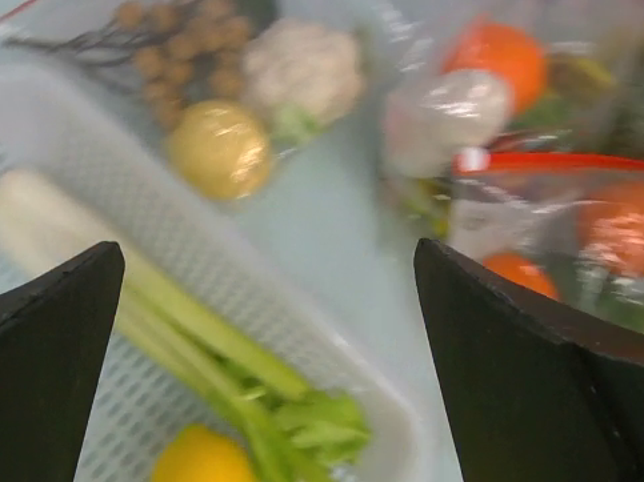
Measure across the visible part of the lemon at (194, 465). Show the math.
True size ≈ 5.6 cm
Opposite edges: (155, 465), (251, 465)
Size in the image = 251 - 155 = 96 px
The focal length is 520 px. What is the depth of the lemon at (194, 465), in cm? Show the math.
Depth = focal length × true size / size in the image = 520 × 5.6 / 96 = 30.3 cm
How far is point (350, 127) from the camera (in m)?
0.468
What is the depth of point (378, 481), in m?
0.284
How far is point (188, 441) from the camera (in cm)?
30.5
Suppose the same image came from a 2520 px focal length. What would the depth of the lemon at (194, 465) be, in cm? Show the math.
Depth = focal length × true size / size in the image = 2520 × 5.6 / 96 = 147.0 cm
